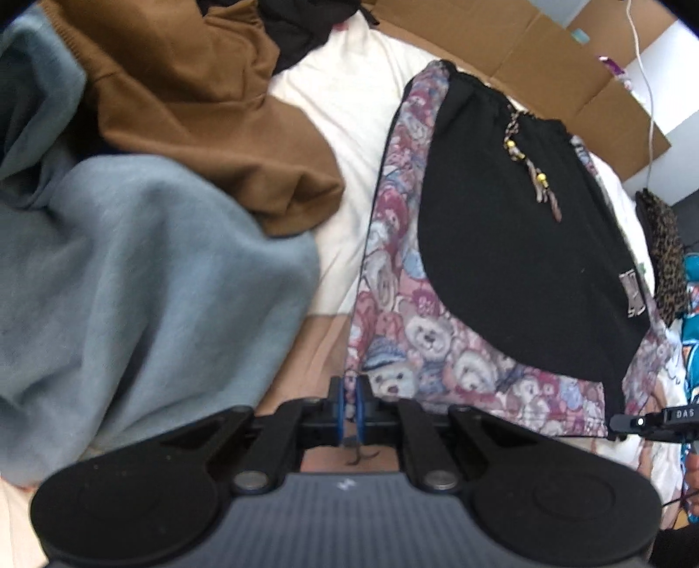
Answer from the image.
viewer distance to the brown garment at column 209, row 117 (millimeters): 197
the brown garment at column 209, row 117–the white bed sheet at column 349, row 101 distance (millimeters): 174
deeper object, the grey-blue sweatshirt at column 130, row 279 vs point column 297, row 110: point column 297, row 110
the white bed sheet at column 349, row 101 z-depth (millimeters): 307
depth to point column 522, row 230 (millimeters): 330
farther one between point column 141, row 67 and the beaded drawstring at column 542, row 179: beaded drawstring at column 542, row 179
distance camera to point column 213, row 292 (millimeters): 148
